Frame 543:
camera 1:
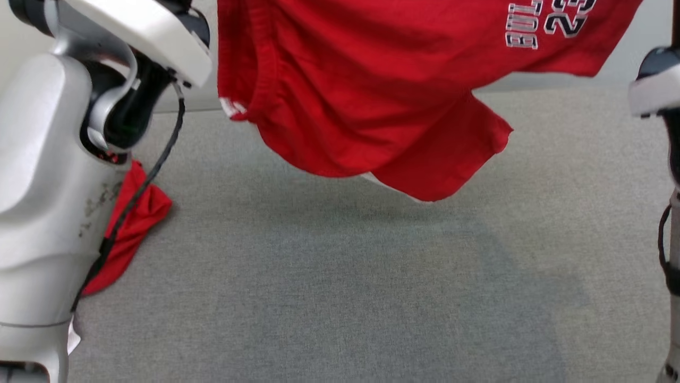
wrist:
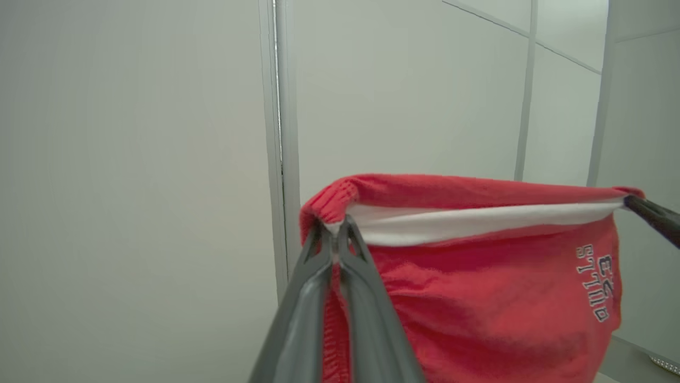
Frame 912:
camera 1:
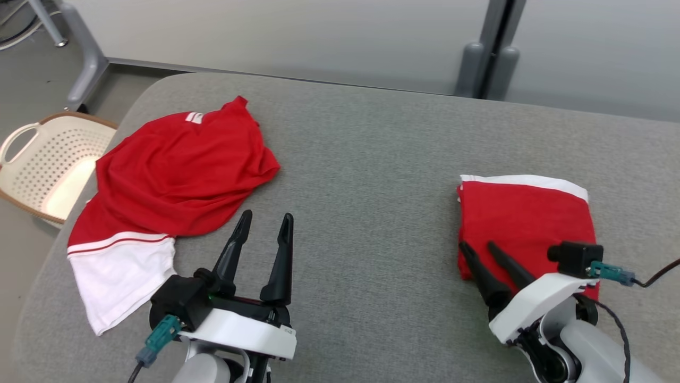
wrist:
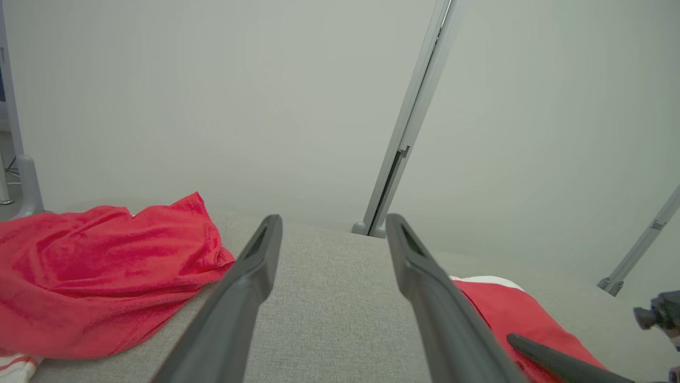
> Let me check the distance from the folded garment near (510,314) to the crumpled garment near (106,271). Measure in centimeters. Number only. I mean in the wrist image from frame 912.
41.1
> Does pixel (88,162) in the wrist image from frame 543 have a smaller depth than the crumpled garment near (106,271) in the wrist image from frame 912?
No.
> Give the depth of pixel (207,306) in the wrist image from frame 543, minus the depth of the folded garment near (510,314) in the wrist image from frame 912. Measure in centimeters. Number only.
26.2
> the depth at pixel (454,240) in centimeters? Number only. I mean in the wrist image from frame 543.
15.1
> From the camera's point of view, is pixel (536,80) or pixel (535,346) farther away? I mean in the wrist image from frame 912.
pixel (536,80)
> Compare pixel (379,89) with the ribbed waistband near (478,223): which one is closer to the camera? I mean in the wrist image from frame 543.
ribbed waistband near (478,223)
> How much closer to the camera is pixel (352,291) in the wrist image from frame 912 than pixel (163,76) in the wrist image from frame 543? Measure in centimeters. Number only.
12.9
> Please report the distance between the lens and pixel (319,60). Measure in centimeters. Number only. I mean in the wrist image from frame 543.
59.0
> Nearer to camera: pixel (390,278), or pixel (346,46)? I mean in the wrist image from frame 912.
pixel (390,278)
